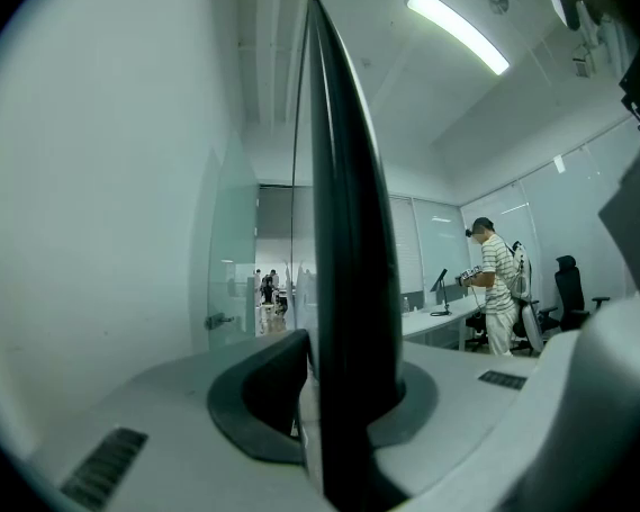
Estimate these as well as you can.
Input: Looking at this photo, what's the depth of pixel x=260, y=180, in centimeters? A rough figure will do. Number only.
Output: 175
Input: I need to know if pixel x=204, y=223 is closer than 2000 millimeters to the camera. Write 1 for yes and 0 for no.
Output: 1
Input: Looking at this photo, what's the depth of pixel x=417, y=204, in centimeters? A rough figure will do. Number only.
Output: 221
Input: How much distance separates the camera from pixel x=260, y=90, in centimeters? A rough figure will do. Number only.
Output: 132
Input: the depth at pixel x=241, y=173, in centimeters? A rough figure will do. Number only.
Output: 122
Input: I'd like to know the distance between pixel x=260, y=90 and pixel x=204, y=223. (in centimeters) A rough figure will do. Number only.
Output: 162
